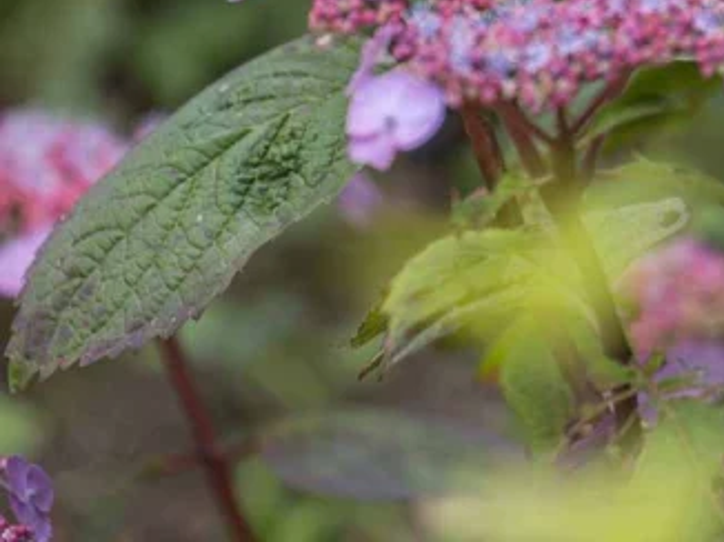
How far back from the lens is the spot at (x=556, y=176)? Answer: 25in
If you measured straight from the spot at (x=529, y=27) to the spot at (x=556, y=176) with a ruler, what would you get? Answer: 3in
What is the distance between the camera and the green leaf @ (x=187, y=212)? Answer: 26in
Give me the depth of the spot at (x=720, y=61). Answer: 23in
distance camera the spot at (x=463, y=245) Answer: 25in
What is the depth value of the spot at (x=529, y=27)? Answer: 23in
